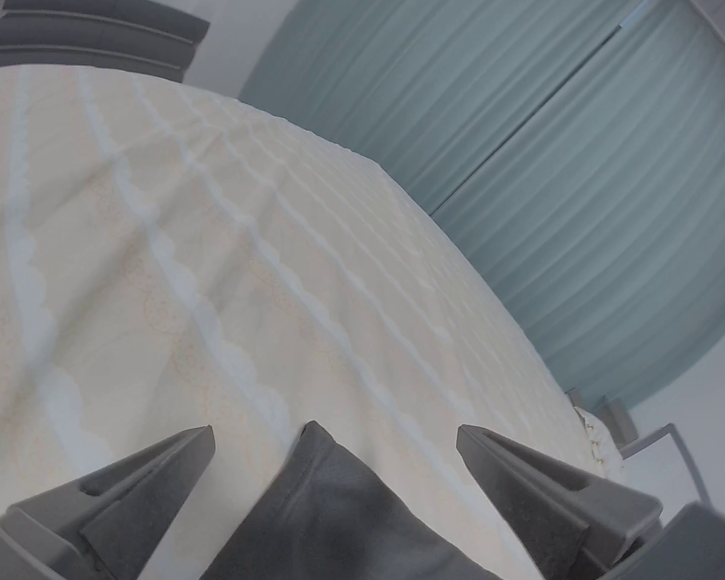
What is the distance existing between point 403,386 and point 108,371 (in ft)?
0.621

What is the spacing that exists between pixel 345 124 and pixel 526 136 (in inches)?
37.68

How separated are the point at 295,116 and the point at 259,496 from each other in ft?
6.128

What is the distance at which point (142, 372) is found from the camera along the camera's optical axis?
0.080m

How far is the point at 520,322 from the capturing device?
1288 millimetres

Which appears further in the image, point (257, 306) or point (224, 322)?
point (257, 306)

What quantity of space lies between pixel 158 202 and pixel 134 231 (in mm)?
36

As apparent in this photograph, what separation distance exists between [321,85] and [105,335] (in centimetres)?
179.7

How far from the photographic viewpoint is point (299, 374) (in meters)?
0.139

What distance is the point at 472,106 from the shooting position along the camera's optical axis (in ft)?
3.591

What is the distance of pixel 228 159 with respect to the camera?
240 millimetres

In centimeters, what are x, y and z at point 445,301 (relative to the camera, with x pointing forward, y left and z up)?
(41.9, -13.6, -1.8)

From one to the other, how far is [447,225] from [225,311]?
4.376 feet

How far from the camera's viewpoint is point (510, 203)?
116.5 centimetres

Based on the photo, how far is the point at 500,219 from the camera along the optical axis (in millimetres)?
1203

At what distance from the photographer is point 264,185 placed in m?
0.252

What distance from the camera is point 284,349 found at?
0.142 metres

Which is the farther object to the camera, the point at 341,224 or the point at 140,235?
the point at 341,224

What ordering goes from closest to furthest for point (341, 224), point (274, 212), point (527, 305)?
point (274, 212)
point (341, 224)
point (527, 305)

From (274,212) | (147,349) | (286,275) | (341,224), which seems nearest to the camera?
(147,349)

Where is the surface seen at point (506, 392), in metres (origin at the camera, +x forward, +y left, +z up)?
(0.372, -0.232, -0.159)

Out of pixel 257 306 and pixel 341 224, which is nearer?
pixel 257 306

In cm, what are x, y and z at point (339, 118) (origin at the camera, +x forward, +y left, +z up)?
(136.6, 11.5, 100.6)
